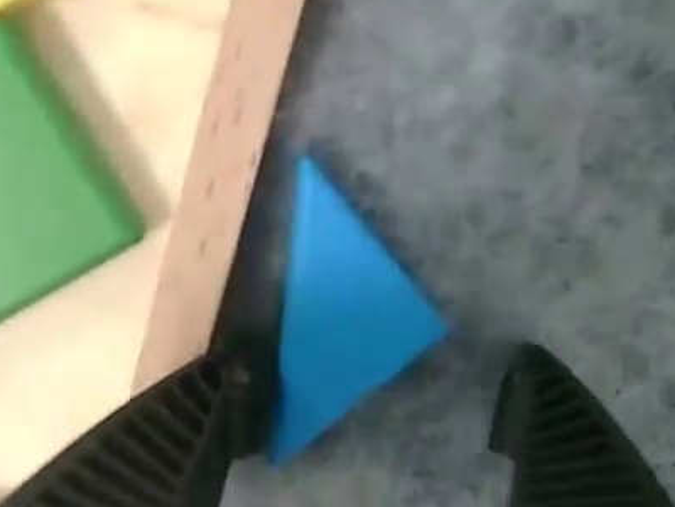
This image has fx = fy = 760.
From where the picture was taken, the blue triangle located at [345, 296] is about one hundred fourteen millimetres away.
The spot at pixel [166, 78] and the blue triangle located at [345, 296] are forty-one millimetres apart.
The range from the camera to the spot at pixel [243, 323] is one hundred nineteen millimetres.
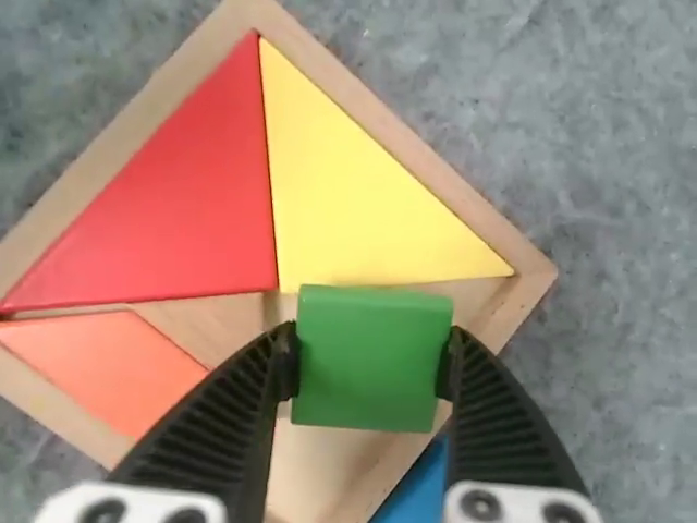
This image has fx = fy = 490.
From where the picture was taken, the spot at pixel [33, 348] is about one hundred twenty-three millimetres away.
The yellow triangle located at [349, 208] and the spot at pixel [330, 57] are forty-two millimetres apart.
The range from the camera to the spot at pixel [645, 90] is one hundred sixty-one millimetres.
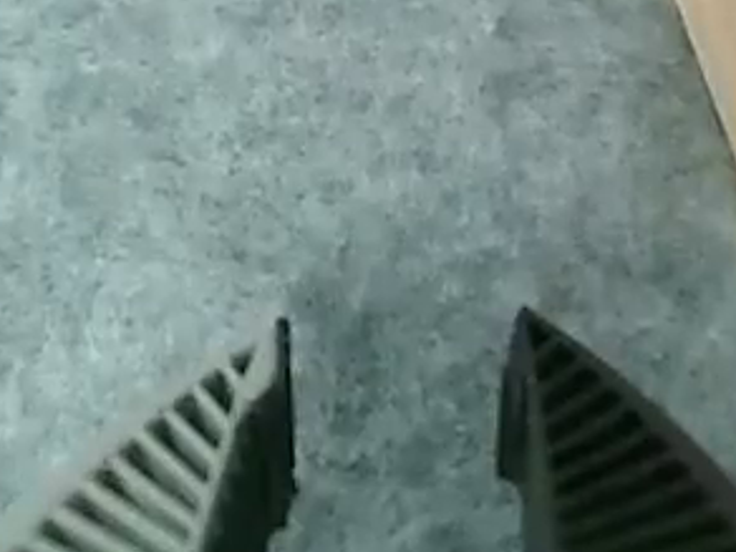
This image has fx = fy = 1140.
From where the picture was taken, the spot at pixel [734, 467] is about one hundred thirty-seven millimetres away.
The spot at pixel [339, 162] and the spot at pixel [240, 44] are nineteen millimetres apart.
The range from the camera to the spot at pixel [339, 162] is one hundred forty-one millimetres.
